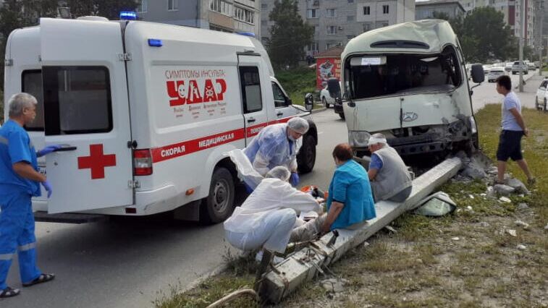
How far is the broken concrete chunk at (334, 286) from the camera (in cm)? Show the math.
Opposite edges: (320, 284), (345, 287)
Actual span ≈ 21.7 cm
Span in pixels = sqrt((345 - 320)^2 + (287 - 284)^2) = 25 px
Focal length ≈ 550 px
Depth = focal length * actual span / span in pixels = 550 * 21.7 / 25 = 477.4 cm
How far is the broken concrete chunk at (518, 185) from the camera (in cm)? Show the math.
Opposite edges: (507, 178), (528, 192)
Actual span ≈ 37.5 cm
Span in pixels = sqrt((528 - 507)^2 + (192 - 178)^2) = 25 px
Depth = focal length * actual span / span in pixels = 550 * 37.5 / 25 = 825.0 cm
